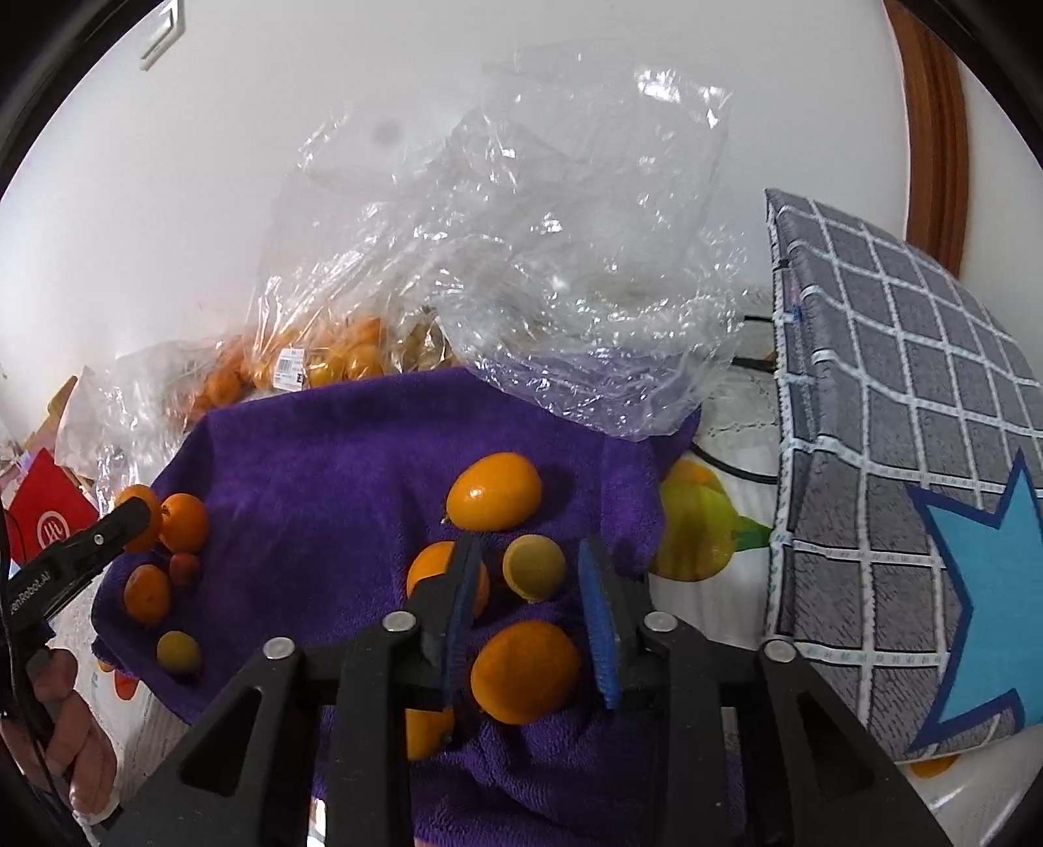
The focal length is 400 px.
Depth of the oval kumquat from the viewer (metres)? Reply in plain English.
0.158 m from the camera.
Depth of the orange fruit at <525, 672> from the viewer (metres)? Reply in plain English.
0.105 m from the camera.
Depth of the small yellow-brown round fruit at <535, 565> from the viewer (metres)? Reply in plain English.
0.141 m from the camera.
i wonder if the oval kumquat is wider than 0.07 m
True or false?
false
